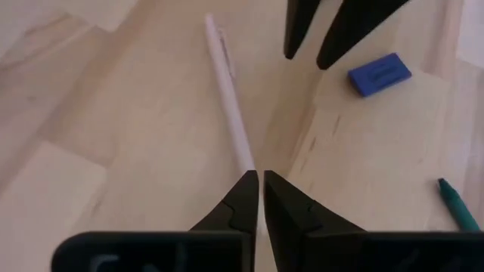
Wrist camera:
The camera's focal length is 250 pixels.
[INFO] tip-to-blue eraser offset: right 9.2 cm, then up 3.9 cm, then forward 8.3 cm
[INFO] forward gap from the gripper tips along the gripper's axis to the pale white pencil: 8.1 cm
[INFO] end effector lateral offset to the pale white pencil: left 2.5 cm
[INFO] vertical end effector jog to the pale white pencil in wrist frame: up 5.2 cm
